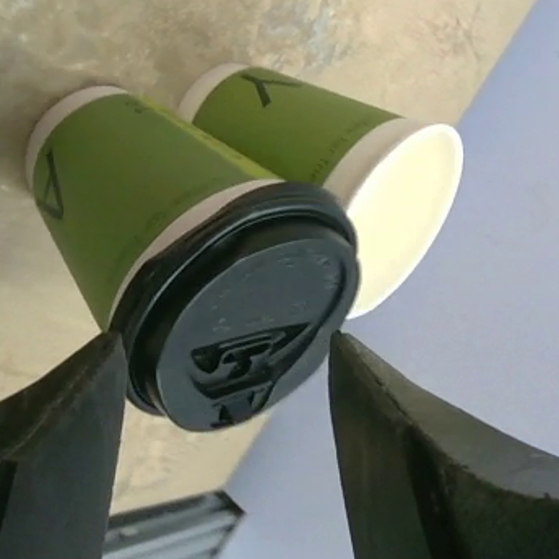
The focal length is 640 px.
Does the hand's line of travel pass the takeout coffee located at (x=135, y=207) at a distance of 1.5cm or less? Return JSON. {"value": false}
